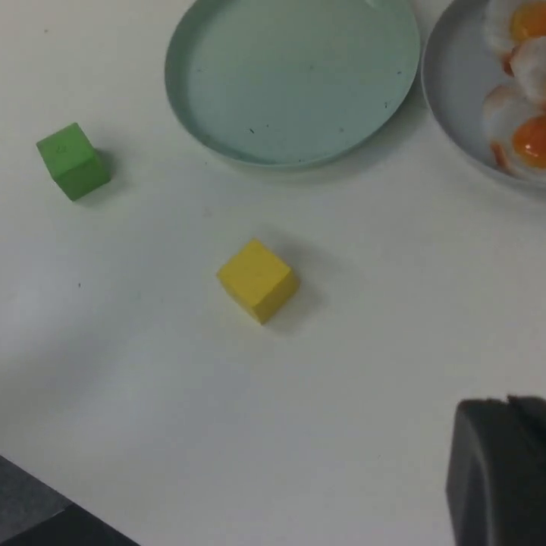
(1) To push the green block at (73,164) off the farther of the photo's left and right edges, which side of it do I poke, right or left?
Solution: left
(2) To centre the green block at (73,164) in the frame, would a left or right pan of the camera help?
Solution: left
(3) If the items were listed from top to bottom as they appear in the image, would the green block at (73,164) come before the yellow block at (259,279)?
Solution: yes
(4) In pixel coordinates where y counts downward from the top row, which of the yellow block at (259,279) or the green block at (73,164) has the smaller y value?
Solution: the green block
